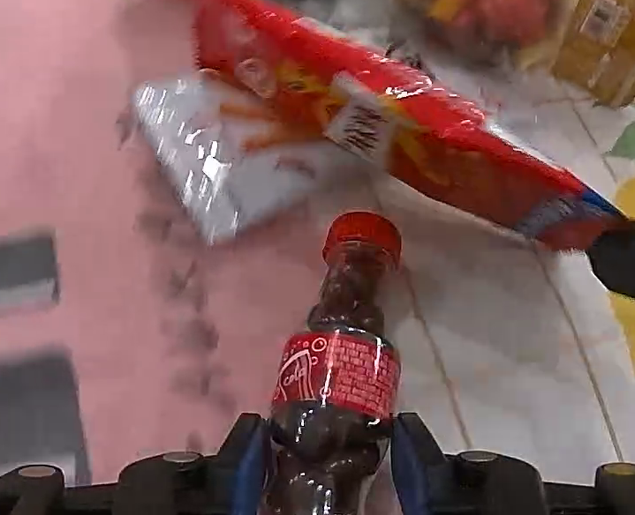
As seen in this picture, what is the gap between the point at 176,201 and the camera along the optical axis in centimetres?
19.7

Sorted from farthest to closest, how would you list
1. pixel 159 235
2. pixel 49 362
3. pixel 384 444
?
pixel 159 235, pixel 49 362, pixel 384 444

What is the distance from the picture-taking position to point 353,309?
0.158 m

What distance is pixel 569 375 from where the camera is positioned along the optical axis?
19.1 cm

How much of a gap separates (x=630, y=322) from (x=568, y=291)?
0.025 m

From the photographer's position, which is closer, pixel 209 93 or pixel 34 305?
pixel 34 305

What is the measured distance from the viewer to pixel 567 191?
15.9 centimetres

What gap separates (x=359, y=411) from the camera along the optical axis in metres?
0.139

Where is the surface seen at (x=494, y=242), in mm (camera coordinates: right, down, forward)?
(57, -5, 209)

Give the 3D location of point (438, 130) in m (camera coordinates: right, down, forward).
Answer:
(0.031, -0.033, 0.164)

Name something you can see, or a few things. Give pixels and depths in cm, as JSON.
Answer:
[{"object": "small cola-shaped candy bottle", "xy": [334, 391], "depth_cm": 14.0}]

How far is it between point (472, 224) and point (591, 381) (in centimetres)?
6.4

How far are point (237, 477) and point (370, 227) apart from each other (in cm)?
9.6

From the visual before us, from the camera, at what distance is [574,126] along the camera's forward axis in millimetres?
241

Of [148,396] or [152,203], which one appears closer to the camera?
[148,396]

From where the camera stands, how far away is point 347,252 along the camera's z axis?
0.581 feet

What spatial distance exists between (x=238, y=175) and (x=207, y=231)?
20 mm

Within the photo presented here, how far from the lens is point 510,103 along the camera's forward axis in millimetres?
238
